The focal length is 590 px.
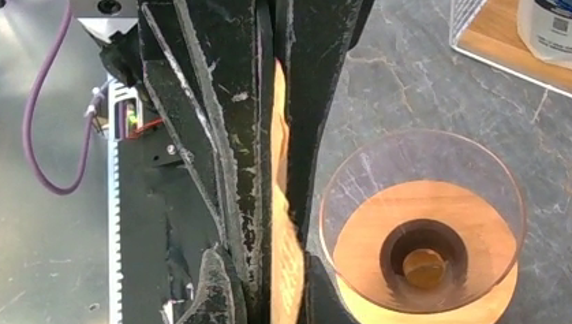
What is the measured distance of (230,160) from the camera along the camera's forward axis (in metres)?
0.112

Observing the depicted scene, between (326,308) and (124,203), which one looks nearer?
(326,308)

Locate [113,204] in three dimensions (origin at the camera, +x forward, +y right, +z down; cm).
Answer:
(64.6, -19.0, 4.7)

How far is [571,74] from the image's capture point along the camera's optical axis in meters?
0.580

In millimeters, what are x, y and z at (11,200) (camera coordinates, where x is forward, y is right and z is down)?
(685, -322, 45)

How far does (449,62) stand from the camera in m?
0.635

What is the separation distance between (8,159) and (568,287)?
630 millimetres

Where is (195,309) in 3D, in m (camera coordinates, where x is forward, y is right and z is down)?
(0.103, -0.016, 0.026)

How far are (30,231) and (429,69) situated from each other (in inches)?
18.70

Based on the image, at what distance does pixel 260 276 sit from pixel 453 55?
56.7cm

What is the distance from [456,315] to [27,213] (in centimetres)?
50.3

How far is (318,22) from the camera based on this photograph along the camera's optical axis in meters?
0.108

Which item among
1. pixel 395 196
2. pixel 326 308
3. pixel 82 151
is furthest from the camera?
pixel 82 151

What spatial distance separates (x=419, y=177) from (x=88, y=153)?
16.57 inches

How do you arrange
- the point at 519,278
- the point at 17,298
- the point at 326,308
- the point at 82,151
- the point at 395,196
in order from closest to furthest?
the point at 326,308
the point at 395,196
the point at 519,278
the point at 17,298
the point at 82,151

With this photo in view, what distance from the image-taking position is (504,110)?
23.31 inches

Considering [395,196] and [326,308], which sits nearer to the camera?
[326,308]

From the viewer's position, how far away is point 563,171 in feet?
1.796

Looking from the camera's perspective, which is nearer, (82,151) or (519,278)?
(519,278)

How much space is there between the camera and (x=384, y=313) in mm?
383

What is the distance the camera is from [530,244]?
1.717 ft

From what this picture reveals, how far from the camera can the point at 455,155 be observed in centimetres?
41.2

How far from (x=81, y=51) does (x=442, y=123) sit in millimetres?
472
